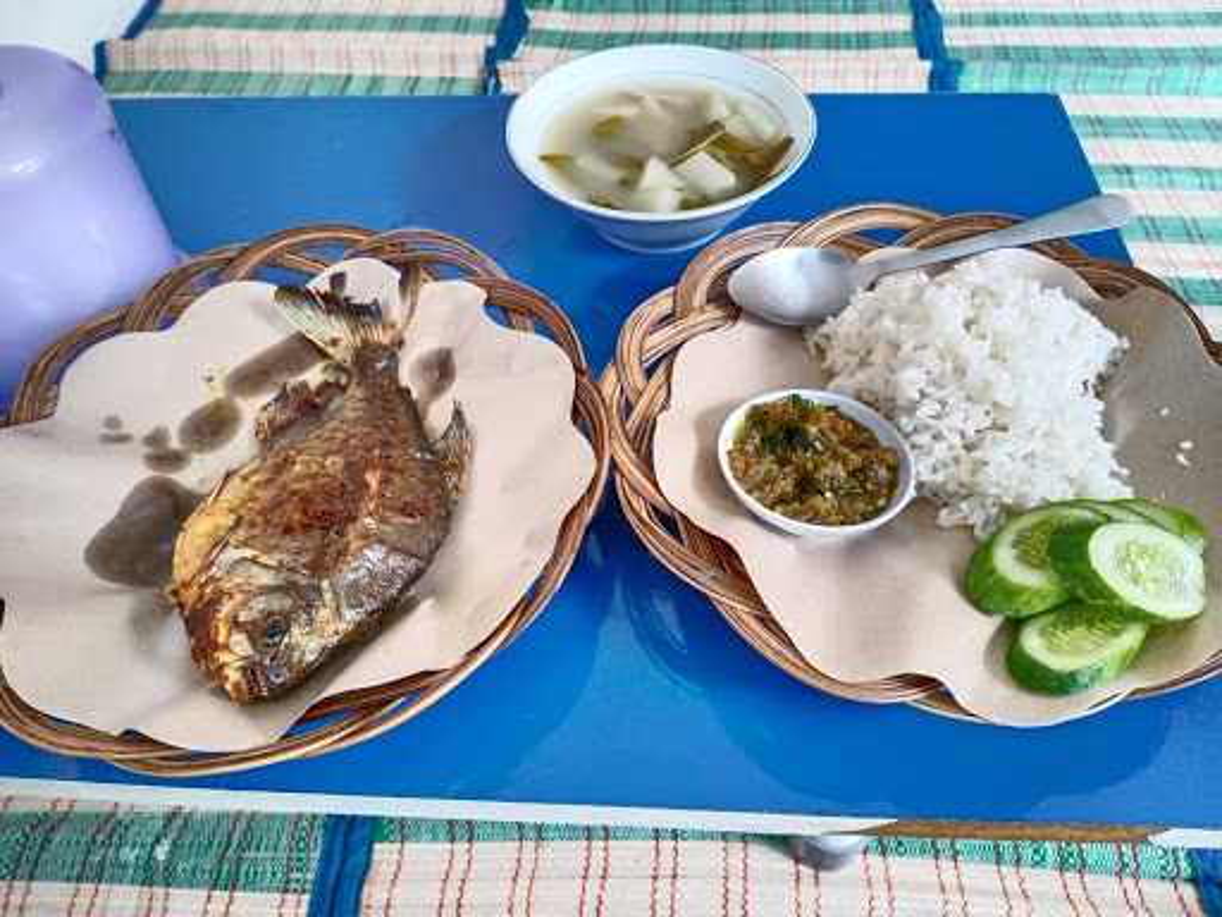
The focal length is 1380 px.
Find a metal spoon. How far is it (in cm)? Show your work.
Position in the image: (841, 275)
Opposite edges: (736, 299), (1127, 208)
Size in the image = √((1127 − 736)² + (299 − 208)²) = 401 px
Actual size ≈ 18.0 cm
Depth = focal length × actual size ÷ size in the image = 1380 × 18.0 ÷ 401 = 61.9 cm
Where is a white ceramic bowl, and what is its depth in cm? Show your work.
Position in the image: (638, 75)
Opposite edges: (507, 142), (815, 122)
Size in the image = √((815 − 507)² + (142 − 122)²) = 309 px
Actual size ≈ 15.2 cm
Depth = focal length × actual size ÷ size in the image = 1380 × 15.2 ÷ 309 = 67.9 cm
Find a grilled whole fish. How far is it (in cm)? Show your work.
Position in the image: (318, 509)
Opposite edges: (232, 696), (418, 285)
Size in the image = √((418 − 232)² + (696 − 285)²) = 451 px
Actual size ≈ 17.8 cm
Depth = focal length × actual size ÷ size in the image = 1380 × 17.8 ÷ 451 = 54.5 cm
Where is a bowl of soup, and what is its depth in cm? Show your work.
Position in the image: (659, 139)
Opposite edges: (509, 146), (815, 132)
Size in the image = √((815 − 509)² + (146 − 132)²) = 306 px
Actual size ≈ 14.8 cm
Depth = focal length × actual size ÷ size in the image = 1380 × 14.8 ÷ 306 = 66.7 cm
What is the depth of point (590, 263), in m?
0.667
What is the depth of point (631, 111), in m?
0.690
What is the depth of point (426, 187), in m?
0.717
